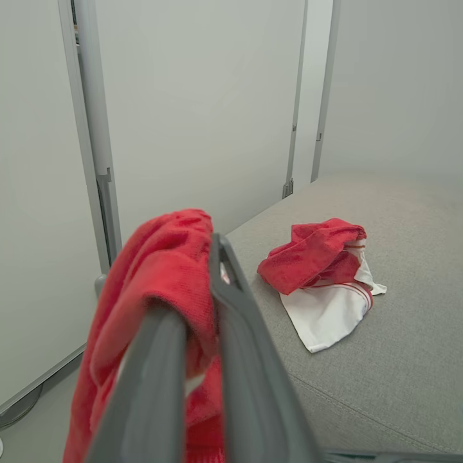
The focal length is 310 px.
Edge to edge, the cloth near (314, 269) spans 14.1 cm.
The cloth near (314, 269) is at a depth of 43.4 cm.
